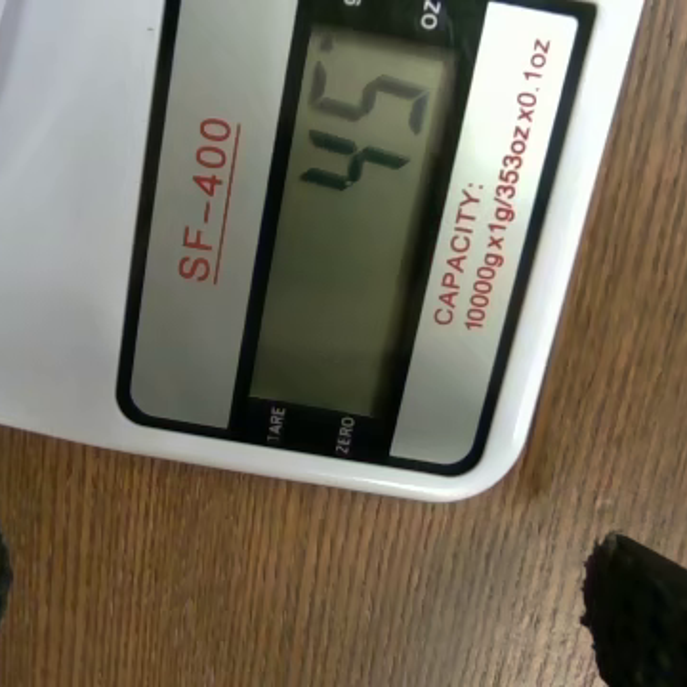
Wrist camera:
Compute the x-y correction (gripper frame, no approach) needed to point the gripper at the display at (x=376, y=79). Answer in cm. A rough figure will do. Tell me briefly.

It's 1 centimeter right and 7 centimeters up.

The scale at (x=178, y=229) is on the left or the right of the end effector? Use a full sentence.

To line up with the scale at (x=178, y=229), the gripper must shift left.

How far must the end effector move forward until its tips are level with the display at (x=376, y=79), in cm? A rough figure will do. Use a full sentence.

The forward offset of the display at (x=376, y=79) from the gripper's fingertips along the gripper's pointing direction is 2 centimeters.

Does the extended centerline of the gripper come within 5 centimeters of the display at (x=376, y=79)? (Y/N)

N.

